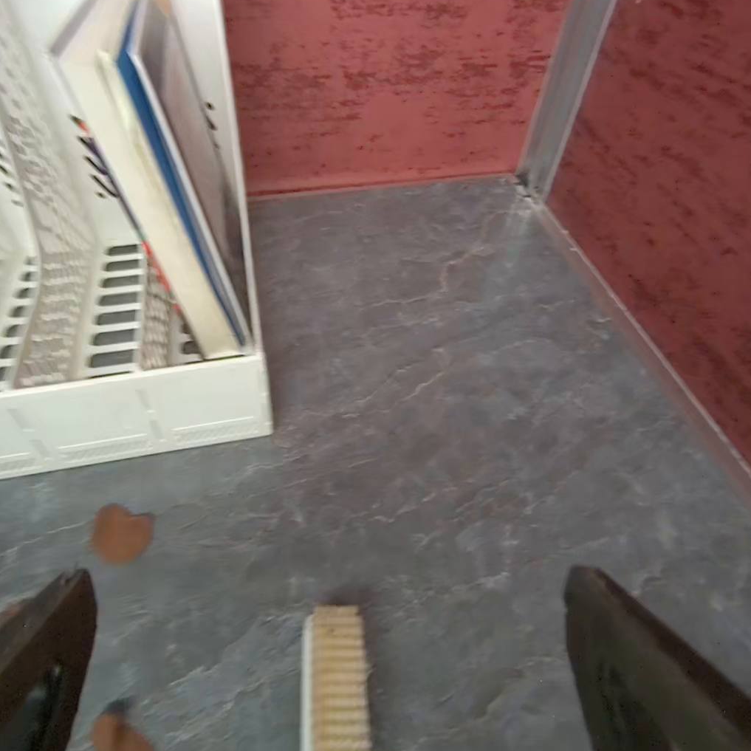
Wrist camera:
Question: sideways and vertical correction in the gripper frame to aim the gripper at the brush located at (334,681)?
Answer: 0.2 inches right, 7.6 inches down

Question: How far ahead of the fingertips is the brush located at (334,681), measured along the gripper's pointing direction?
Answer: Around 3.7 inches

